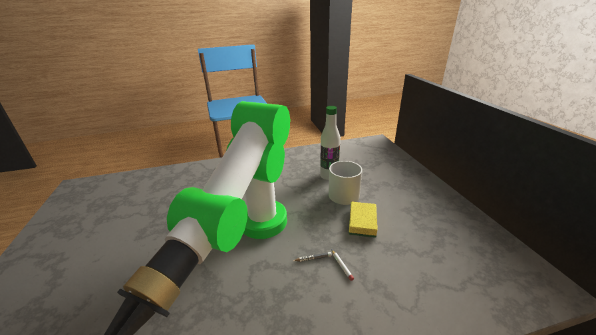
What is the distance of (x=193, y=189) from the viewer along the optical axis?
0.516m

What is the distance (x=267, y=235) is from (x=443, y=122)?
2.279 feet

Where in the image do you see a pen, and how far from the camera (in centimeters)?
[342,266], 61.0 centimeters

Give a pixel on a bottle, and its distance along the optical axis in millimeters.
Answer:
(329, 143), 848 millimeters

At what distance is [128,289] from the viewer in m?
0.395

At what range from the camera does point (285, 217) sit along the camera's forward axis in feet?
2.349

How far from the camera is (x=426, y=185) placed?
34.45 inches

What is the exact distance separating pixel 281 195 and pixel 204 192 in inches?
14.60

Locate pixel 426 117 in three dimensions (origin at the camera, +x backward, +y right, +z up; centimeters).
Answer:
(-103.1, 46.4, 18.0)

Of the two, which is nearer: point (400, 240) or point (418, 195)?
point (400, 240)

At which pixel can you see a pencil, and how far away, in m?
(313, 256), 0.634 m

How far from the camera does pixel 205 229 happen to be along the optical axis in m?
0.455

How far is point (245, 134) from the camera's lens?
22.83 inches

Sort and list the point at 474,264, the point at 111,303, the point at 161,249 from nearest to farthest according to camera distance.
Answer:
the point at 161,249 → the point at 111,303 → the point at 474,264

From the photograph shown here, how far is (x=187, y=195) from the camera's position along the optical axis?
19.40 inches

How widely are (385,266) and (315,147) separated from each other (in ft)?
1.948

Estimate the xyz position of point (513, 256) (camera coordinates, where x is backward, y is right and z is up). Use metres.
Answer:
(-0.629, 0.476, -0.198)

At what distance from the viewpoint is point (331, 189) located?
80.5cm

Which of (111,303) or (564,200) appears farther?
(564,200)

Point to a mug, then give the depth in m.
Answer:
[344, 185], 0.771 m

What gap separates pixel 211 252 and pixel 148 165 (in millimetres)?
1980
